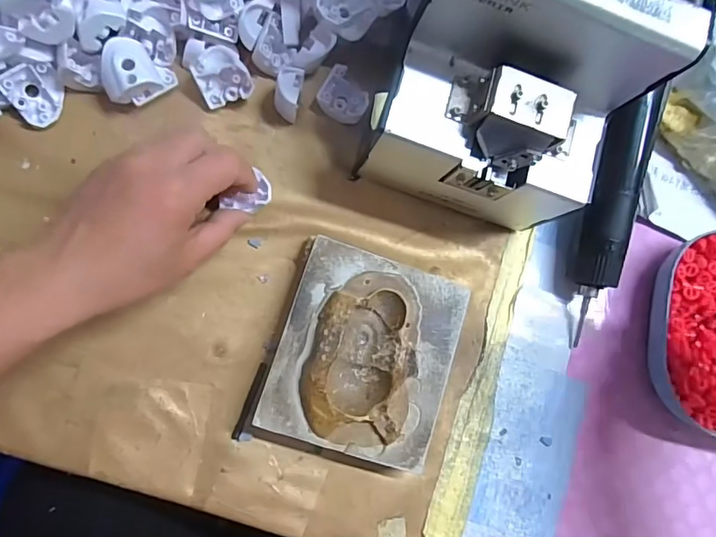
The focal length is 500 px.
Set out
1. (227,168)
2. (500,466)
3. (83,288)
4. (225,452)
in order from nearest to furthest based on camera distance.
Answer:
(83,288) < (227,168) < (225,452) < (500,466)

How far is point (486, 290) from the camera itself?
0.34 m

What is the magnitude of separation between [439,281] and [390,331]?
0.146 ft

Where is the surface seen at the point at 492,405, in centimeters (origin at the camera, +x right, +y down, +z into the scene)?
(8.9, 9.0, 33.0)

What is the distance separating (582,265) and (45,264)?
313mm

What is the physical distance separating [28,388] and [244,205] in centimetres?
15.7

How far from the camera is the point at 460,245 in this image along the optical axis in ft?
1.11

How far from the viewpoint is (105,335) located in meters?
0.28

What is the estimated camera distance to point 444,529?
0.31 m

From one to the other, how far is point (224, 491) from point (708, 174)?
15.93 inches

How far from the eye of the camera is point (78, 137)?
0.30m

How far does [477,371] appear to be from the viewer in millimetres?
329

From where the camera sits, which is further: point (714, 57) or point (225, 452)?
point (714, 57)

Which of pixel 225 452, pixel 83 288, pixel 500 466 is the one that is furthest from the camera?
pixel 500 466

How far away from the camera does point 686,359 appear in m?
0.34

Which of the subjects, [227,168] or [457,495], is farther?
[457,495]

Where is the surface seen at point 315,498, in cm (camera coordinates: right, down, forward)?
(-2.5, 13.8, 30.0)

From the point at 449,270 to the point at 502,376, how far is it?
79mm

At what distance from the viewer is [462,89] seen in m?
0.27

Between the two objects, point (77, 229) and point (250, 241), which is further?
point (250, 241)

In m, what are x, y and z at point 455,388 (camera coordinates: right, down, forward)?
(0.064, 0.078, 0.326)

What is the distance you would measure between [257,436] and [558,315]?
0.718 feet

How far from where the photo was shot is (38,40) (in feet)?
0.90
